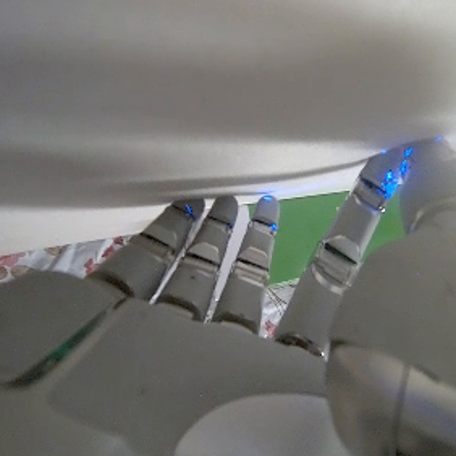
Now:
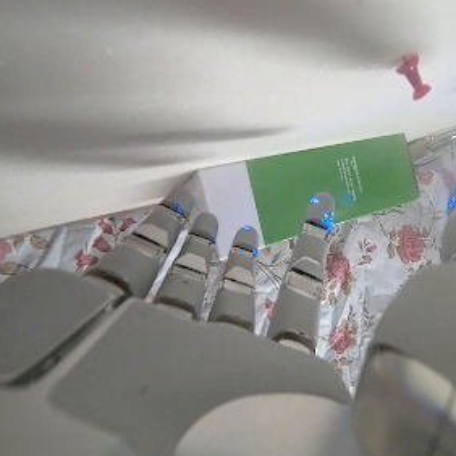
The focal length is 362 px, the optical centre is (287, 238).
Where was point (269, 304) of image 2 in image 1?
[269, 326]
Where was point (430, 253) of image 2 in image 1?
hidden
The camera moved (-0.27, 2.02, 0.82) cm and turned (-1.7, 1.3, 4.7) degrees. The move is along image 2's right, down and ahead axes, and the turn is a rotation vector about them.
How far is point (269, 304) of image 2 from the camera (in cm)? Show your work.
Same point in image 1: (269, 326)
Lens distortion: small, but non-square pixels can throw off triangulation
Depth by eye ≈ 62.9 cm
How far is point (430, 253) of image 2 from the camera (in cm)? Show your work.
Same point in image 1: hidden, so can't triangulate
Depth by eye ≈ 82.7 cm
